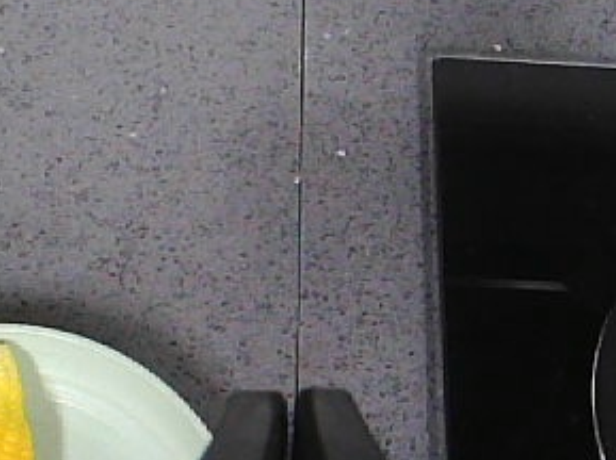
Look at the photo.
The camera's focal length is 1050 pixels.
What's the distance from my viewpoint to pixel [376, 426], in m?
roughly 0.414 m
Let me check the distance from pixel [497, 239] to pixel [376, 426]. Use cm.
roughly 9.9 cm
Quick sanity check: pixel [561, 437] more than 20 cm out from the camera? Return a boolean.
true
